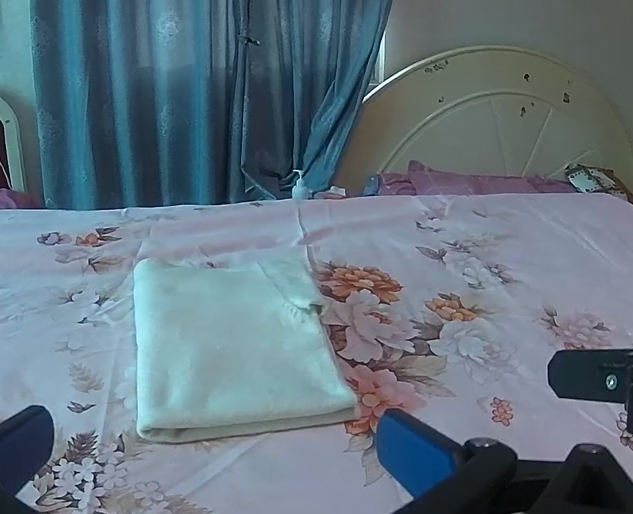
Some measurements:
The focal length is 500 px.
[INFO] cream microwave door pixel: Not in this picture.
[INFO] farther from viewpoint pixel x=556, y=425 vs pixel x=598, y=11: Pixel x=598, y=11.
[INFO] cream round headboard (x, y): x=496, y=121
[INFO] farther one between pixel x=432, y=208 and the cream garment near x=230, y=341: Pixel x=432, y=208.
[INFO] 3D dist pixel x=39, y=324 to pixel x=507, y=59: 2.11 metres.
